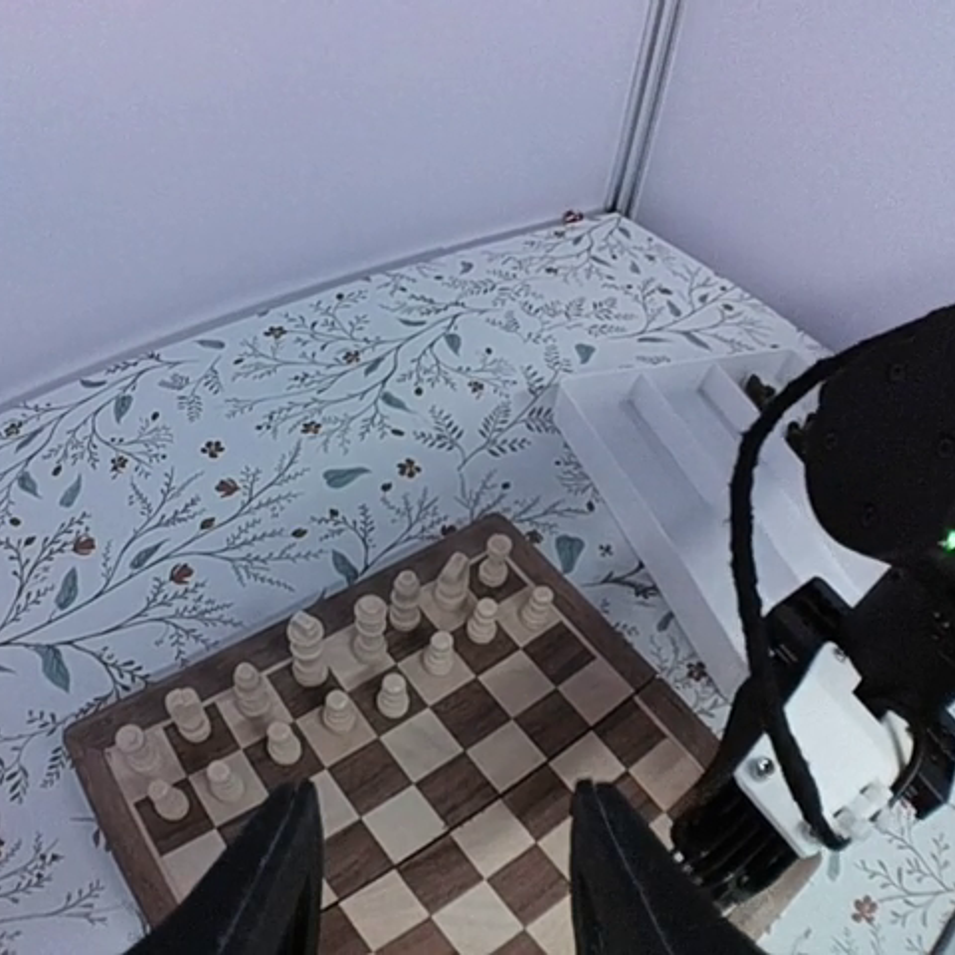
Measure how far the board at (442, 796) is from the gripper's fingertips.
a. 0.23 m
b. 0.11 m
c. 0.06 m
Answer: a
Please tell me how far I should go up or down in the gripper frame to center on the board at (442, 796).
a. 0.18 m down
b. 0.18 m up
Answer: a
